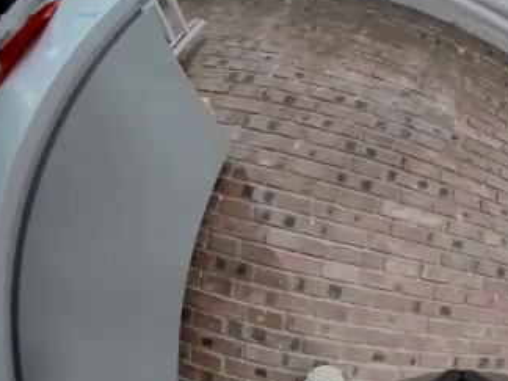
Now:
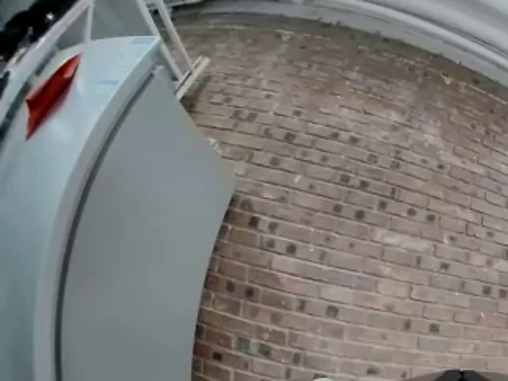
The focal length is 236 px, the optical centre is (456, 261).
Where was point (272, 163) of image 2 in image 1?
[269, 128]
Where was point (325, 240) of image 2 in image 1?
[327, 212]
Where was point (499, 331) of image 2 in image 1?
out of view
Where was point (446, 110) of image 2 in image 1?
[459, 79]
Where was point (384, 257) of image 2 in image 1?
[393, 233]
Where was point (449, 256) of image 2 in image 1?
[462, 233]
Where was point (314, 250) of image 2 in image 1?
[315, 222]
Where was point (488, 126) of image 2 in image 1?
[503, 99]
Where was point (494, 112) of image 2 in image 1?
out of view
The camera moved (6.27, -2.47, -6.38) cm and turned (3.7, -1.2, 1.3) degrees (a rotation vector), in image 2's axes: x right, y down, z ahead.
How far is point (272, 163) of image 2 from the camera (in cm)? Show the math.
Same point in image 1: (269, 128)
Lens distortion: too large to triangulate
Estimated depth ≈ 67.3 cm
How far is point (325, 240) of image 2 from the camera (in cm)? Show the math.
Same point in image 1: (327, 212)
Lens distortion: too large to triangulate
Estimated depth ≈ 72.0 cm
